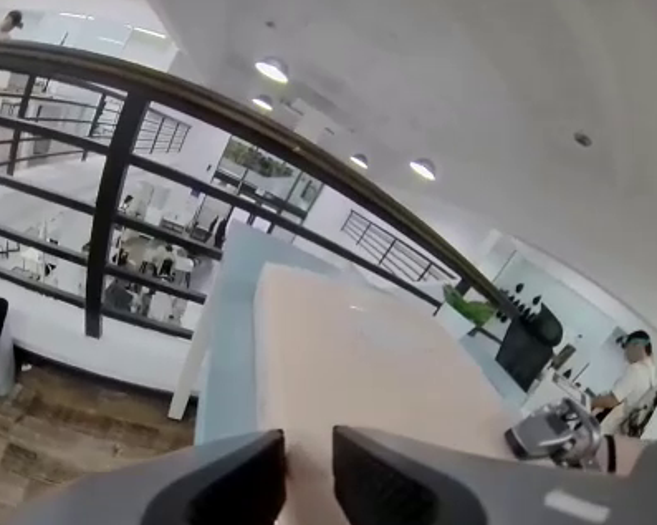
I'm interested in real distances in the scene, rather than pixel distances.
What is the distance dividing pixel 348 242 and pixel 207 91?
6431mm

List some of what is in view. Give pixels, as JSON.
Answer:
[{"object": "folder", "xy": [371, 363]}, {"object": "desk", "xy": [573, 383]}]

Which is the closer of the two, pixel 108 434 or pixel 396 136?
pixel 108 434

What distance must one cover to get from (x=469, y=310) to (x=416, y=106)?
4430 mm

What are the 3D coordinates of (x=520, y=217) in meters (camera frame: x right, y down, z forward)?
(2.839, -0.747, 3.335)

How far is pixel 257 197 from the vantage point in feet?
21.99

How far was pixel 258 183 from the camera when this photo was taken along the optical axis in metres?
6.57

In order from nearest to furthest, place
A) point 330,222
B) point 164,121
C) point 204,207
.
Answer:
point 164,121 → point 204,207 → point 330,222

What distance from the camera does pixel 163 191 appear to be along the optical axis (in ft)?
17.57

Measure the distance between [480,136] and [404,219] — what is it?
381.9cm

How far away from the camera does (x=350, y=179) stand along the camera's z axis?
2.348 feet

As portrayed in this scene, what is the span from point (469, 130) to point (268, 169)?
4.67m

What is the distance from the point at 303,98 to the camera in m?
5.00

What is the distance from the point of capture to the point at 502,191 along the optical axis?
3.54 metres

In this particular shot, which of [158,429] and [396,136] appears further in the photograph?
[396,136]

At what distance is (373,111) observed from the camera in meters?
4.66

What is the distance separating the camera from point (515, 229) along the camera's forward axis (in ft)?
11.42

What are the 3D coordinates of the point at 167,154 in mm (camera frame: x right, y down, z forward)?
(-3375, -2481, 4680)
